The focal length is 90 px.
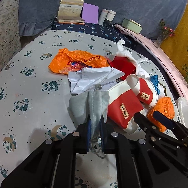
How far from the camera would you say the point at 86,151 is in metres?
0.062

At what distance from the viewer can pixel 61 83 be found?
171mm

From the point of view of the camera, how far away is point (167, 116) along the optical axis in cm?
19.6

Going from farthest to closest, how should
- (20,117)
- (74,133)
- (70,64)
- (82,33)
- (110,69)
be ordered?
(82,33), (70,64), (110,69), (20,117), (74,133)

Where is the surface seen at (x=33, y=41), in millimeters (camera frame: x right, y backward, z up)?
(-229, -237, 197)

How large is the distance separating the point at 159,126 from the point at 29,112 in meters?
0.267

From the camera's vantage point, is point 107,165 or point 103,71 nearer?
point 107,165

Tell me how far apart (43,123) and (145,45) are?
77.3 centimetres

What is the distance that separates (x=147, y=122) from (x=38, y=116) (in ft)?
0.561

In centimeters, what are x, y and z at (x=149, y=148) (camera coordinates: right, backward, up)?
(4.5, -5.2, -4.4)

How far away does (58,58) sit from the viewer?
184 mm

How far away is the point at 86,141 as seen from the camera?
0.069 meters

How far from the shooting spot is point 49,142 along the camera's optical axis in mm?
62

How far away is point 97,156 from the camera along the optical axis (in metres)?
0.118

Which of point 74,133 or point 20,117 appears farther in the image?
point 20,117

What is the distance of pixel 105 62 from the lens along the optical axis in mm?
212

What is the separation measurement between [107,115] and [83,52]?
171mm
